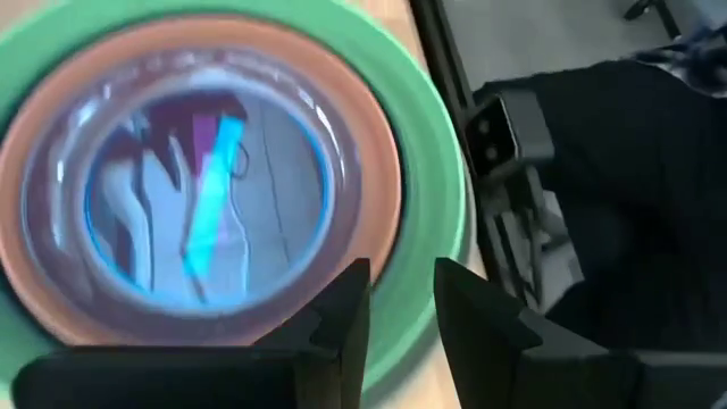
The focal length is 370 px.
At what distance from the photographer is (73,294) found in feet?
0.52

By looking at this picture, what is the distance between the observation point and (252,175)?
7.87 inches

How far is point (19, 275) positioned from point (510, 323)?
19.4cm

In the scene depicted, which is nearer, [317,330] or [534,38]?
[317,330]

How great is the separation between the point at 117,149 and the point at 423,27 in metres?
0.24

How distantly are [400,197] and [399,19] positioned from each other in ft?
0.58

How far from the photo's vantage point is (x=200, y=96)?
0.20m

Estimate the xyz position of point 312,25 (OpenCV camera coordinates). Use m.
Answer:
(-0.033, -0.114, 0.227)

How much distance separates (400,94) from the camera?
234 mm

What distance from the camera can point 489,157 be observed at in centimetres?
23.2

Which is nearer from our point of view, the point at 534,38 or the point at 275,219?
the point at 275,219

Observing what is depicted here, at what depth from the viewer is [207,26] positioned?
0.667ft

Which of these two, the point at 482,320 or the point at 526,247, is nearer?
the point at 482,320

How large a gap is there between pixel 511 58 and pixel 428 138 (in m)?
1.42

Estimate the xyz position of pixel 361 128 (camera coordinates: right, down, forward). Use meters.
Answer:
(-0.003, -0.045, 0.210)

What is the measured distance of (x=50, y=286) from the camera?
157 mm

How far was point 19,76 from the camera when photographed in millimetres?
177

